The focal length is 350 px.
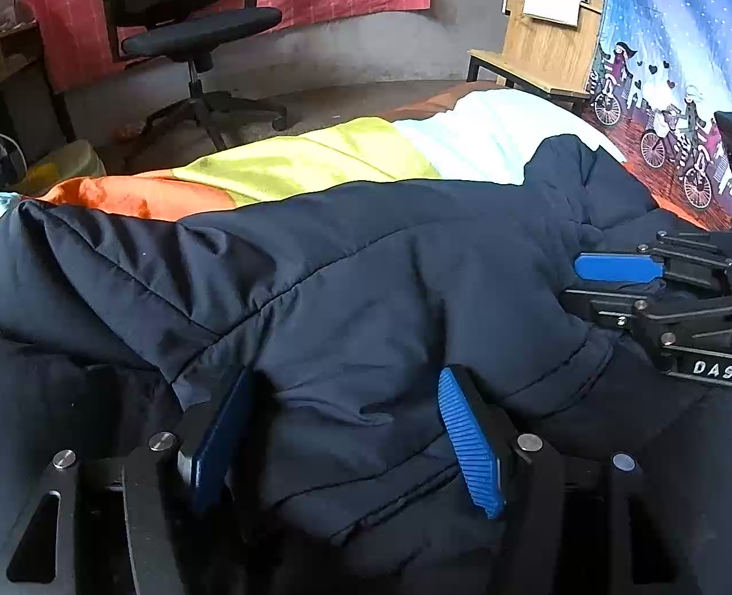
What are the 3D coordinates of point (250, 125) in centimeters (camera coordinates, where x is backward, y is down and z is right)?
(-122.0, -67.7, -44.7)

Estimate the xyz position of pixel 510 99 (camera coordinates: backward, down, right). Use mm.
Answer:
(-337, -226, 172)

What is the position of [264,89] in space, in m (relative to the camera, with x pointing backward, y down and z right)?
(-1.373, -0.962, -0.455)

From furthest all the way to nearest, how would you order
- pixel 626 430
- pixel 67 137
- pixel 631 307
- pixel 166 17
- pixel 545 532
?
1. pixel 67 137
2. pixel 166 17
3. pixel 631 307
4. pixel 626 430
5. pixel 545 532

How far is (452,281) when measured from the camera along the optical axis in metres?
0.132

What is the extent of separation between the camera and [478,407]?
0.090 metres

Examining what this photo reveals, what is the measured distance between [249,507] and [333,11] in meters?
1.769

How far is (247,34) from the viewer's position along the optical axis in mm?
766

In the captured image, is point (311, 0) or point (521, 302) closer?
point (521, 302)

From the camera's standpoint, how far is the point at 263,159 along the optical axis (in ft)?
0.855

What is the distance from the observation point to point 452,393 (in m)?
0.102

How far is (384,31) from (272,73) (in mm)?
621

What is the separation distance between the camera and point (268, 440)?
10.2 centimetres

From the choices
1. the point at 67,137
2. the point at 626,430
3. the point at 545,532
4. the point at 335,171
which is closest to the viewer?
the point at 545,532

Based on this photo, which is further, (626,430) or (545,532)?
(626,430)

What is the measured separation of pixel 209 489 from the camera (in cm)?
6.5

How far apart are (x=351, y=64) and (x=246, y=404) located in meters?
1.817

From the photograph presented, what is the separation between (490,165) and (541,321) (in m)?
0.209

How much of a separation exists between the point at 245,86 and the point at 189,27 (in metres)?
0.637

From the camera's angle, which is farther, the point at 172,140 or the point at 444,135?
the point at 172,140

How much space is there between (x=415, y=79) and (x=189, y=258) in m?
2.015

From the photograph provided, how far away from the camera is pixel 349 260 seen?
129 millimetres

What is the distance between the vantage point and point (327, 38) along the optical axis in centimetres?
131.8
